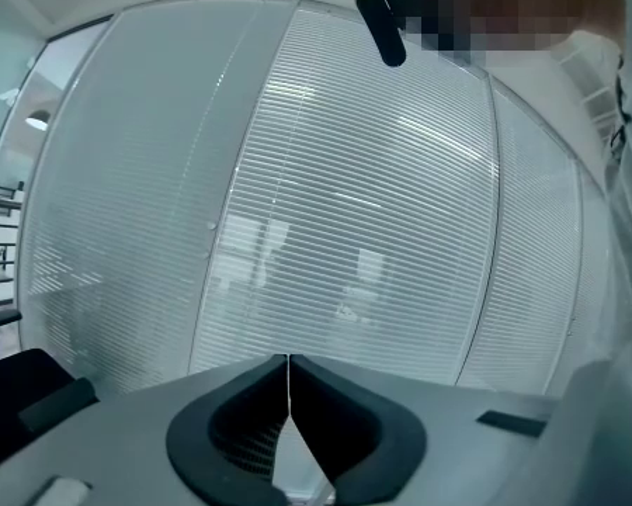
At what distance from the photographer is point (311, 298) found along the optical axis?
668 millimetres

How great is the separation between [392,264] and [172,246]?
0.744 metres

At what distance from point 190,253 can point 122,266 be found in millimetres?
281

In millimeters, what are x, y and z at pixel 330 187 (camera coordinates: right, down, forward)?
(51, -214, 680)

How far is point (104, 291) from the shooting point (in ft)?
1.797

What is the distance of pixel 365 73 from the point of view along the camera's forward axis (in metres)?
0.708

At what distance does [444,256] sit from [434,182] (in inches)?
10.95

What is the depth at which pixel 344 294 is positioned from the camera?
68.5 centimetres

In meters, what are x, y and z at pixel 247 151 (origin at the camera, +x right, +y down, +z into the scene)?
(-0.220, -0.343, 0.638)

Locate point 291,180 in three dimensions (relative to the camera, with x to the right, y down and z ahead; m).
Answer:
(-0.076, -0.235, 0.660)

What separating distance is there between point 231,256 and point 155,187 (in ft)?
1.225

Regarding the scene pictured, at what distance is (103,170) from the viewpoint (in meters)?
0.537

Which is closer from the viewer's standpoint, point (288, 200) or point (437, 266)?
point (288, 200)

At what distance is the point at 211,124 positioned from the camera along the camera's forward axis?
61.6cm

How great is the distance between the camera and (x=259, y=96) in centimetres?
64.3

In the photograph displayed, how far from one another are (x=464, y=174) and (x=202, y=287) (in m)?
1.073

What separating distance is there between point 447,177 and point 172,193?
101.2 cm

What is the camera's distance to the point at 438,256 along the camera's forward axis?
0.742 meters

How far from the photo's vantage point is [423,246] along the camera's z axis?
73.1cm
